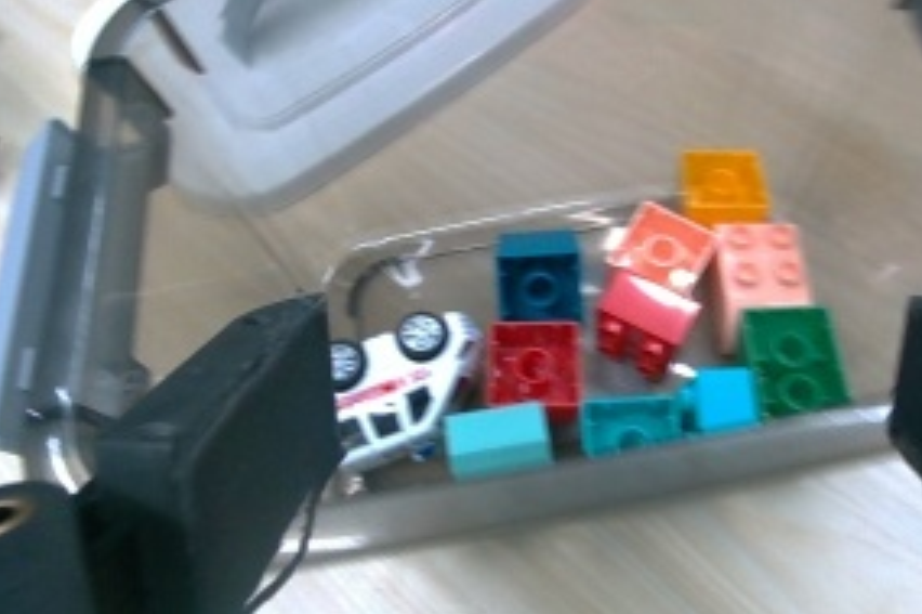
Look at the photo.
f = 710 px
The width of the blue brick at <534, 255> is 3.0 cm.
Along the camera's viewing axis, the blue brick at <534, 255> is 25.9 cm out.
The actual distance between the blue brick at <534, 255> and the teal brick at <624, 420> is close to 6.8 cm.
